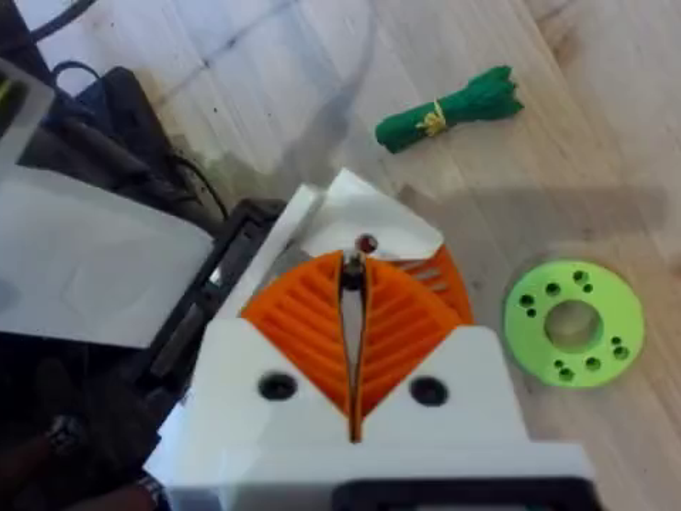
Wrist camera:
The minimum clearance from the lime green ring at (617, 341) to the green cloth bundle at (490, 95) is 4.1in.
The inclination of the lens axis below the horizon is 75 deg.
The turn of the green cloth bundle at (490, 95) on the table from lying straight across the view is 18 deg.
